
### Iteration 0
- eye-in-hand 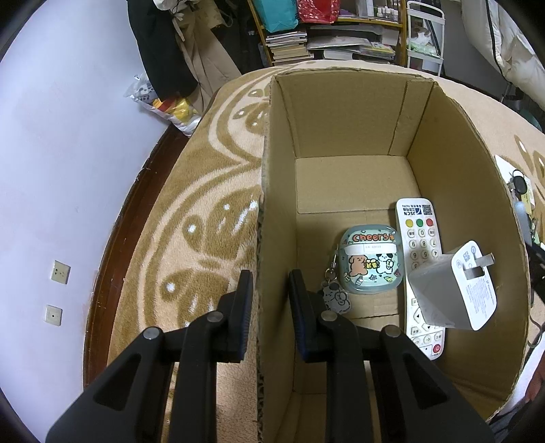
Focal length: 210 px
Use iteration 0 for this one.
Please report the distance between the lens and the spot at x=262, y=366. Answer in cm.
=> 6.6 cm

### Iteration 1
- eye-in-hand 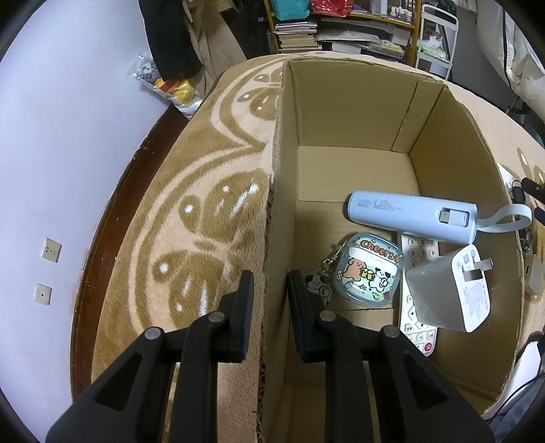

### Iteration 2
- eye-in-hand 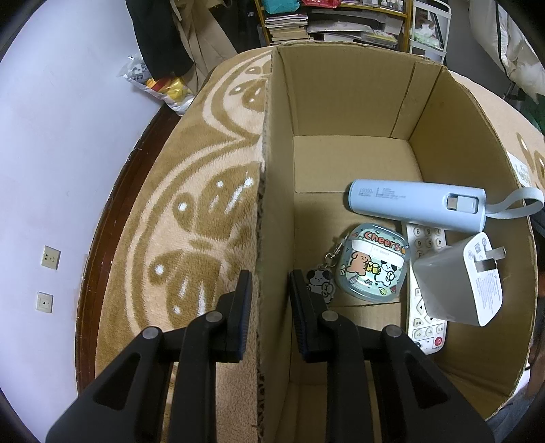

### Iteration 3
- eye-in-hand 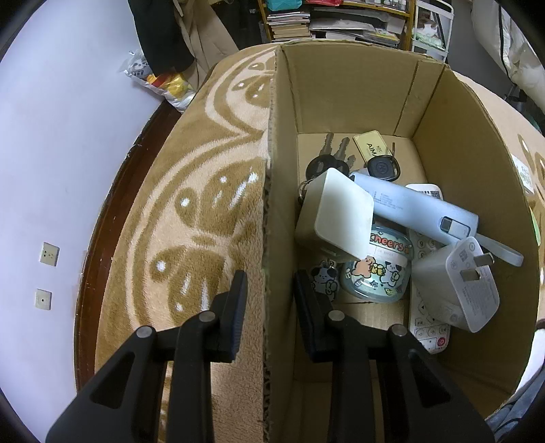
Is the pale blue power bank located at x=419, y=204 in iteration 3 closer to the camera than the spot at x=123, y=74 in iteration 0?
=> yes
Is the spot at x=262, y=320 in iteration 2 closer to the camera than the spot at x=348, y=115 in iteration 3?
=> yes
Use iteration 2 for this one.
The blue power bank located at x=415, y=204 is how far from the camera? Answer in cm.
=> 11.5 cm
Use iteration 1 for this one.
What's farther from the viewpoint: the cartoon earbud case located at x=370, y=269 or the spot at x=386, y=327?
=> the cartoon earbud case located at x=370, y=269
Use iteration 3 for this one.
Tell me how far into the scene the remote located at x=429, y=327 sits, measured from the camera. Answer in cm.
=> 11.6 cm
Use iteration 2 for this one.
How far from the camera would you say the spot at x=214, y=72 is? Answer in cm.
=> 36.7 cm
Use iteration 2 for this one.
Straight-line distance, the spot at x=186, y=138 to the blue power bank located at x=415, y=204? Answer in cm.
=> 29.6 cm
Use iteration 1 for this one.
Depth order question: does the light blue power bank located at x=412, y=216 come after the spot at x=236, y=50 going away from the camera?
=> no
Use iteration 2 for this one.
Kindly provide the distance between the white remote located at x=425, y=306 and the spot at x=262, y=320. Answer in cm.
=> 14.1 cm
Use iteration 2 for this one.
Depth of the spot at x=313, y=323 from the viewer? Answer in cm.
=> 7.4 cm
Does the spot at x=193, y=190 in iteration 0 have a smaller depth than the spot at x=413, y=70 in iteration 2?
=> no
